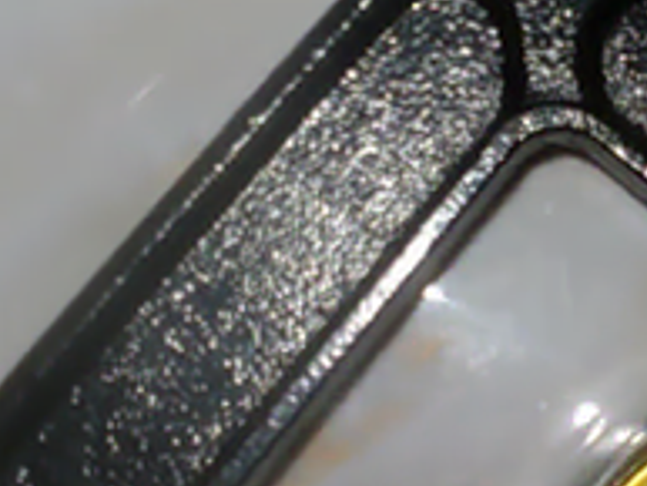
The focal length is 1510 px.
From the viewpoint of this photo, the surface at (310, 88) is 11.1 inches away.
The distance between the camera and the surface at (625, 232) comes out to 11.1 inches.
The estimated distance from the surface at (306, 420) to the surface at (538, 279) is 2.0 inches.
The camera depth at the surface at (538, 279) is 11.2 inches.
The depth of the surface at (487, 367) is 11.2 inches.
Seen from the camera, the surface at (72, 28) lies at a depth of 11.8 inches.
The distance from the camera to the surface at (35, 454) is 11.1 inches.
